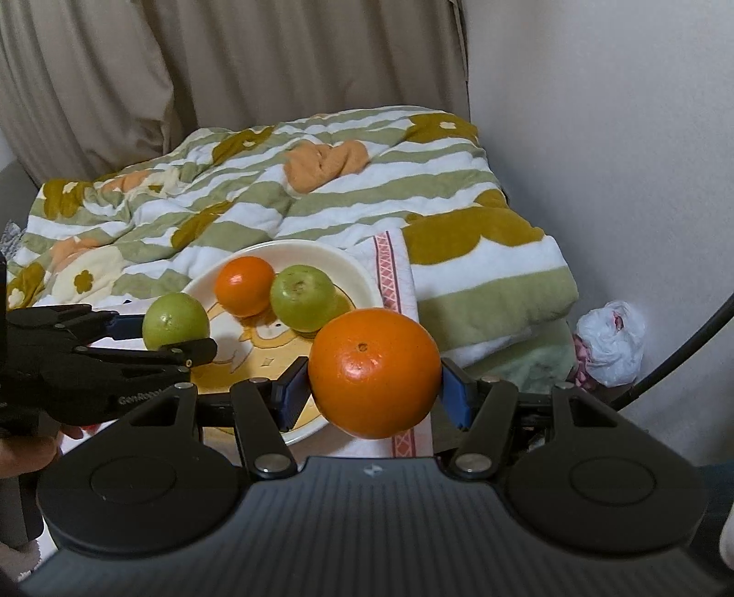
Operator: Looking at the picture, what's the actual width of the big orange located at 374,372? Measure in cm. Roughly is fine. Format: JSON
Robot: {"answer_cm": 5}
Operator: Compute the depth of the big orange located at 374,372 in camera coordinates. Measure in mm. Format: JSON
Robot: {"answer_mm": 112}
